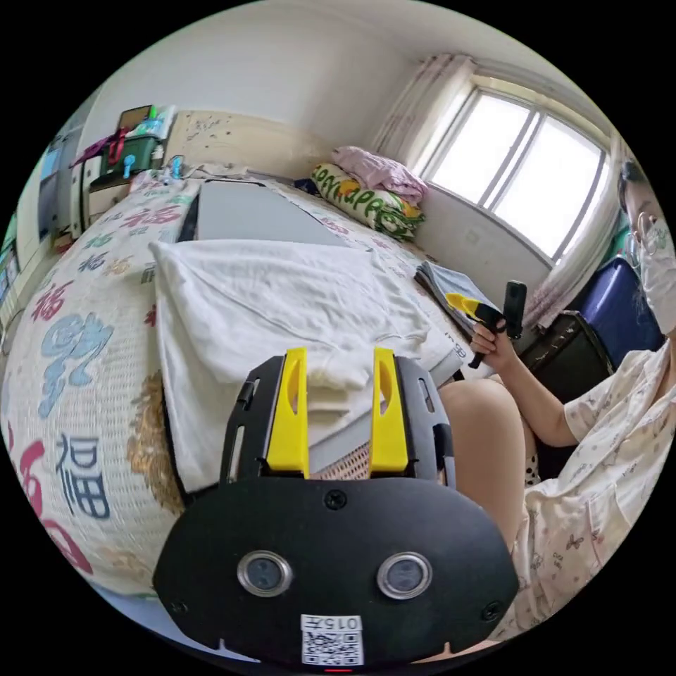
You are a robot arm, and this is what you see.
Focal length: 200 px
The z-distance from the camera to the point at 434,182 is 2133mm.
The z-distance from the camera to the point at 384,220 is 1844mm.
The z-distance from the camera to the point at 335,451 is 269mm.
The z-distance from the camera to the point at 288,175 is 2256mm.
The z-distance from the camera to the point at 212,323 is 330mm.
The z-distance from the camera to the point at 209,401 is 244mm.
